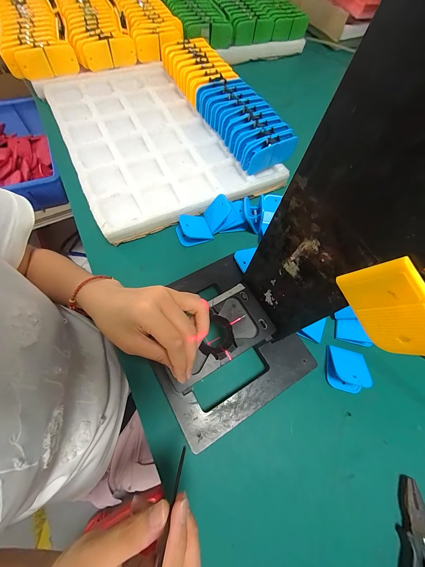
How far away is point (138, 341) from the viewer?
0.22 m

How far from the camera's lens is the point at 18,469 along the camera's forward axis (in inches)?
8.08

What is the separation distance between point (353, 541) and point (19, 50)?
926mm

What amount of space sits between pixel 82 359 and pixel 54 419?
0.382 feet

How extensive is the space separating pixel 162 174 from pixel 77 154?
6.11 inches

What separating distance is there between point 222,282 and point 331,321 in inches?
7.04

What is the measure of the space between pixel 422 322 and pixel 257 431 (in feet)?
0.76

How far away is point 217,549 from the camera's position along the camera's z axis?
0.24 metres

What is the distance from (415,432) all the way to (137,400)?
14.32 inches

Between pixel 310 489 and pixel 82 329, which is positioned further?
pixel 82 329

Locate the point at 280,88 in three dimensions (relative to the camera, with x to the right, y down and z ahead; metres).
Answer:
(0.195, -0.556, 0.663)

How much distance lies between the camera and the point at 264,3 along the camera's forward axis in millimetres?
639

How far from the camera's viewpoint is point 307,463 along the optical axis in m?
0.28

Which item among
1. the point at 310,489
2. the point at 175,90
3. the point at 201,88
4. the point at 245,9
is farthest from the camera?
the point at 245,9

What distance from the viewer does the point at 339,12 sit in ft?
2.26

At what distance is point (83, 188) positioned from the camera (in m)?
0.38

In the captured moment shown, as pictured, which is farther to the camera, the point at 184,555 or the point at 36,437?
the point at 36,437

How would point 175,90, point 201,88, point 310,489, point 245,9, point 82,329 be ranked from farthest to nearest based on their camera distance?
point 245,9 → point 175,90 → point 201,88 → point 82,329 → point 310,489

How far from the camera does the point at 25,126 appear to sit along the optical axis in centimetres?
57.4

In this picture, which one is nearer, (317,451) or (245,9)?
(317,451)

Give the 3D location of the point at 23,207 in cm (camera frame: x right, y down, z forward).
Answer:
(-23.7, -9.5, 29.1)

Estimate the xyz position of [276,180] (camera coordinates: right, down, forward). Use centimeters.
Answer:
(12.2, -19.6, 44.0)

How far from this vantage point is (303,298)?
0.21 metres
